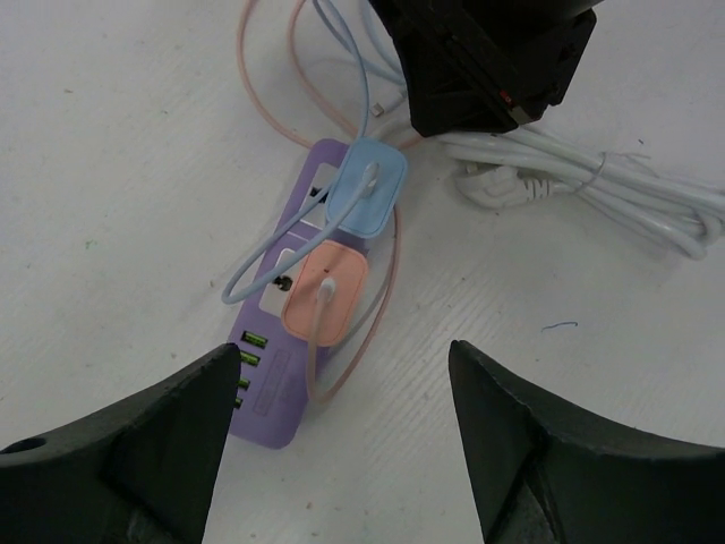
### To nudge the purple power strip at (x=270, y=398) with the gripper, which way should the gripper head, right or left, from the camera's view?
left

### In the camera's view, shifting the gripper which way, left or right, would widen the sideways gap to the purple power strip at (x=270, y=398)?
right

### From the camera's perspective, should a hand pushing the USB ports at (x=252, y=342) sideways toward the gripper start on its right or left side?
left

